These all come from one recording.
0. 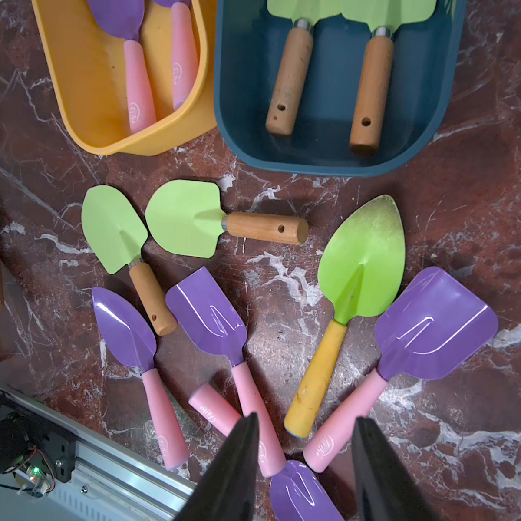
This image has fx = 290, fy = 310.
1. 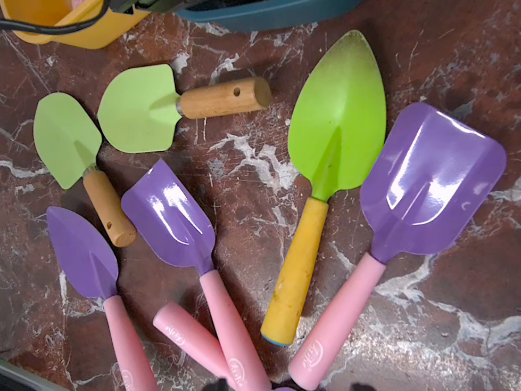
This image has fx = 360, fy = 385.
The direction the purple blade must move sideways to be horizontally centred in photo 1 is left.
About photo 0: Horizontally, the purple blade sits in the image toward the right.
